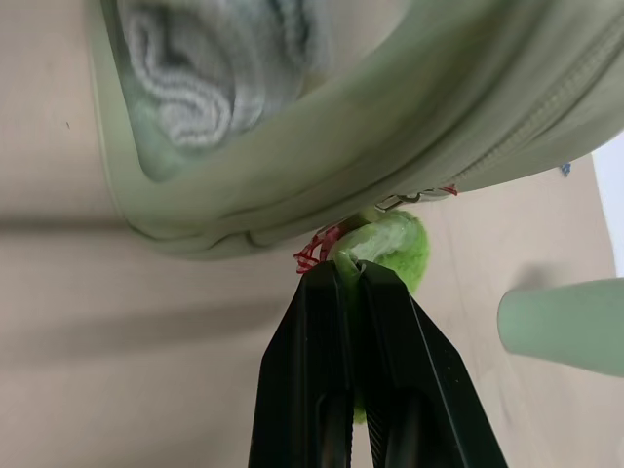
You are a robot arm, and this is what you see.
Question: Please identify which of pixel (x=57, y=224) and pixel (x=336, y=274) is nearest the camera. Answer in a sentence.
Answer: Comparing pixel (x=57, y=224) and pixel (x=336, y=274), the smaller distance from the camera belongs to pixel (x=336, y=274).

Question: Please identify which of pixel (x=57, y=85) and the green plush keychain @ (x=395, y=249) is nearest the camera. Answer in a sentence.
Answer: Comparing pixel (x=57, y=85) and the green plush keychain @ (x=395, y=249), the smaller distance from the camera belongs to the green plush keychain @ (x=395, y=249).

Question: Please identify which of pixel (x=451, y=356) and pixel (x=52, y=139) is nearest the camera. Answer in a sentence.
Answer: Comparing pixel (x=451, y=356) and pixel (x=52, y=139), the smaller distance from the camera belongs to pixel (x=451, y=356).

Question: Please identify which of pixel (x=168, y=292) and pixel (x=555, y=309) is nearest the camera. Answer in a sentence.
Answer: Comparing pixel (x=168, y=292) and pixel (x=555, y=309), the smaller distance from the camera belongs to pixel (x=168, y=292).

